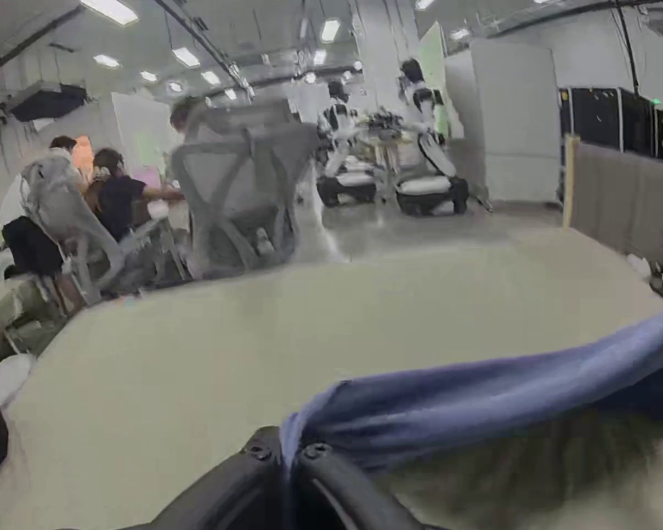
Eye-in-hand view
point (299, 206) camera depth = 4.05 metres
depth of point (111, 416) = 0.44 metres
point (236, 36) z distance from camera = 5.91 metres
